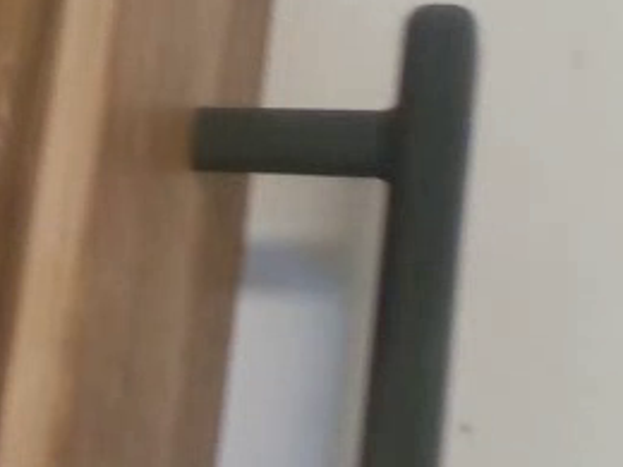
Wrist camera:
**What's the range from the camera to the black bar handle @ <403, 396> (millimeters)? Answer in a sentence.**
The z-distance from the camera to the black bar handle @ <403, 396> is 267 mm.

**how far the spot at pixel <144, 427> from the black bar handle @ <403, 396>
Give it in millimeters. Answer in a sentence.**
The direct distance between the spot at pixel <144, 427> and the black bar handle @ <403, 396> works out to 49 mm.

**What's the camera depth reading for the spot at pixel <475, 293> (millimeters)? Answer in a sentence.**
Looking through the camera, the spot at pixel <475, 293> is about 342 mm away.

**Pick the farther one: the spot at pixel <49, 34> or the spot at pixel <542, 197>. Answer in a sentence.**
Between the spot at pixel <542, 197> and the spot at pixel <49, 34>, the one that lies farther from the camera is the spot at pixel <542, 197>.

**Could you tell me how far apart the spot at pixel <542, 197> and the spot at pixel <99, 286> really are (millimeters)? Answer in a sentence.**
The distance of the spot at pixel <542, 197> from the spot at pixel <99, 286> is about 138 mm.

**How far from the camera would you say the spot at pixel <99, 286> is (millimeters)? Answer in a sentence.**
In this image, the depth of the spot at pixel <99, 286> is roughly 240 mm.

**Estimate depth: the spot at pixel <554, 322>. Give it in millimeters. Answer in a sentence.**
The image puts the spot at pixel <554, 322> at a depth of 337 mm.

